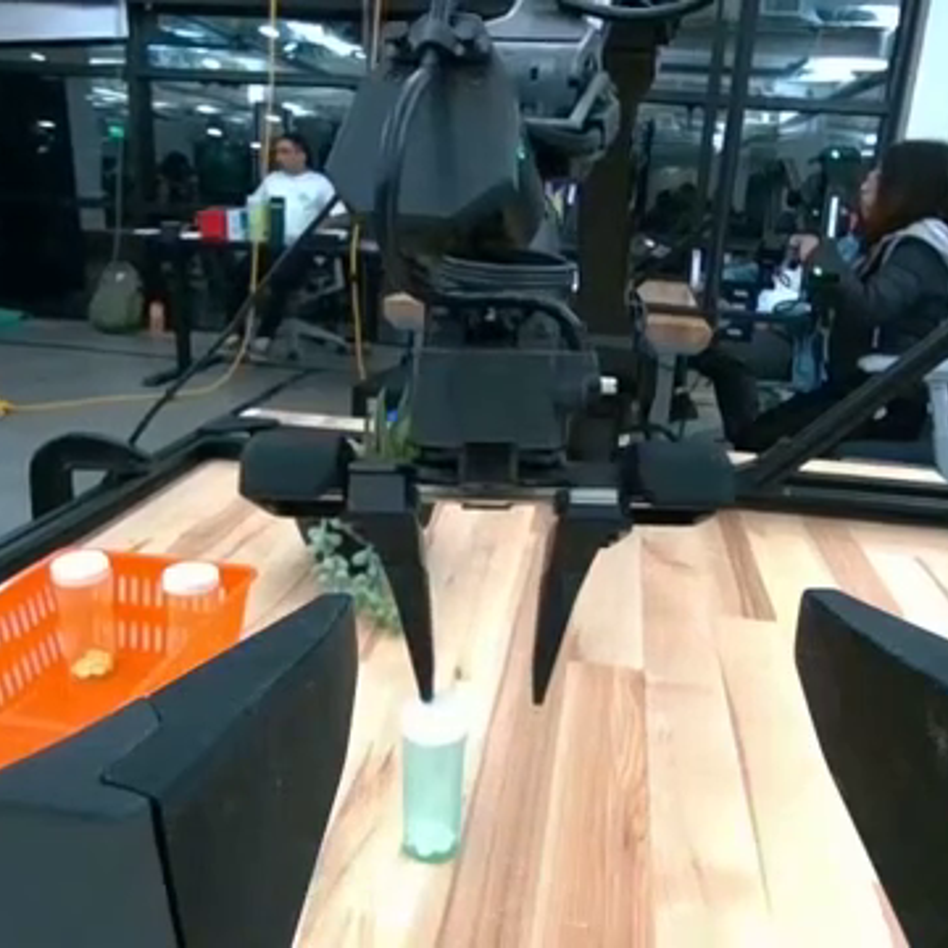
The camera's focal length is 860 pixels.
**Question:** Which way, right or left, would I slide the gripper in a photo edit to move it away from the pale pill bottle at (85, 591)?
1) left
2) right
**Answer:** 2)

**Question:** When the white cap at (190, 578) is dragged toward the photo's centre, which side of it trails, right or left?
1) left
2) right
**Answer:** 1)

